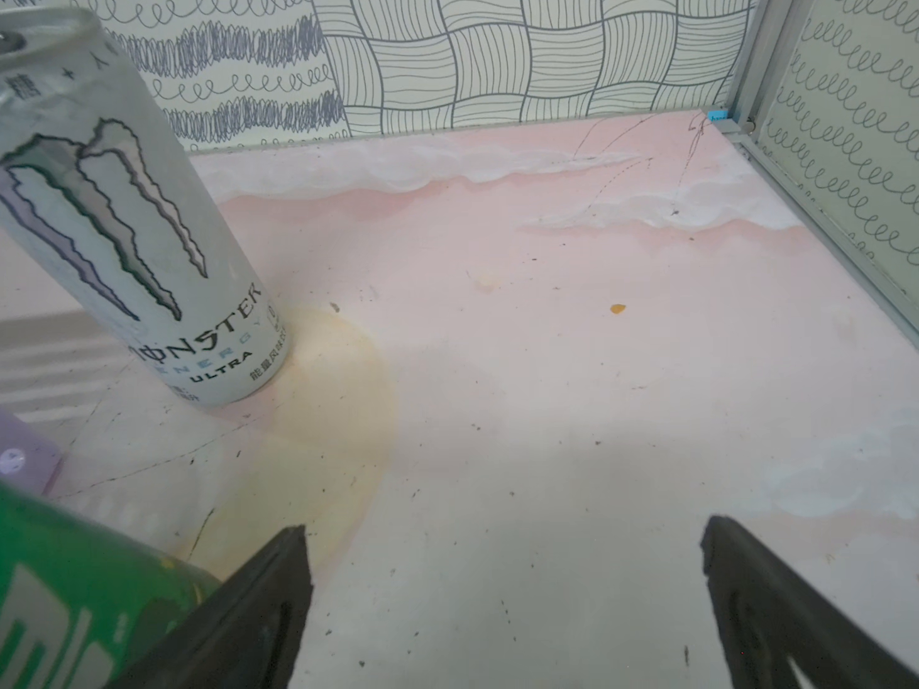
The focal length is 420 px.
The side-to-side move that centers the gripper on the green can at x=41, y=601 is 9 cm to the left.
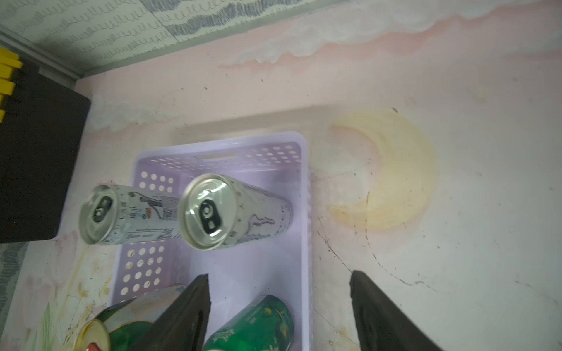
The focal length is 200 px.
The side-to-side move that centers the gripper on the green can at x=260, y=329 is 2 cm to the left.
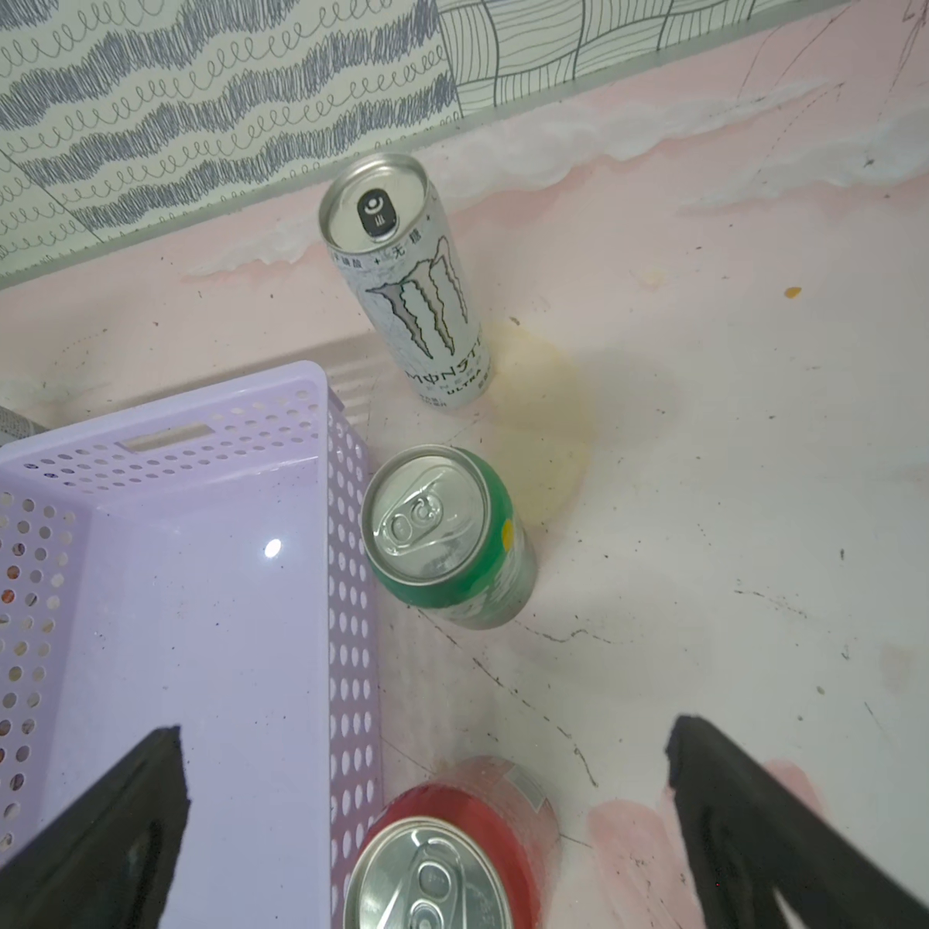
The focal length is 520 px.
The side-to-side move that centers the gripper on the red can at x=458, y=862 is 1 cm to the right.
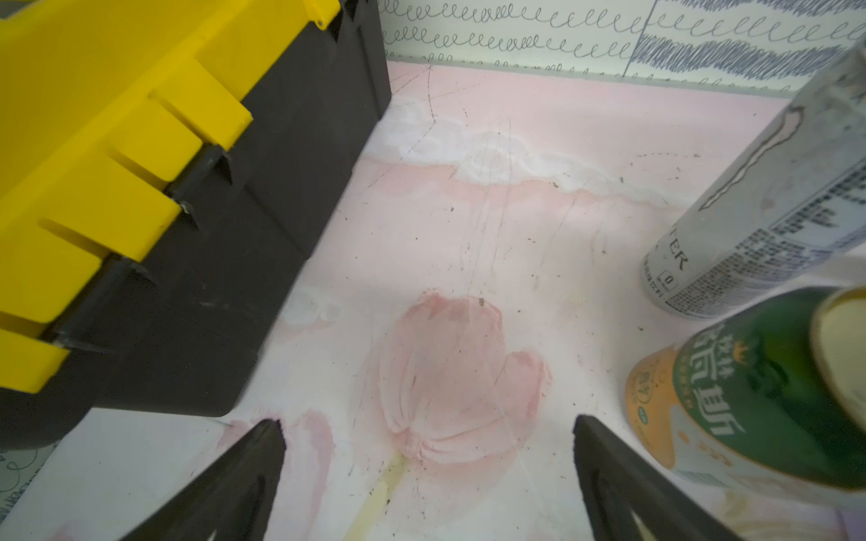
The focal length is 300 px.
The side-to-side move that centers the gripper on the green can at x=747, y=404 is 11 cm to the right.
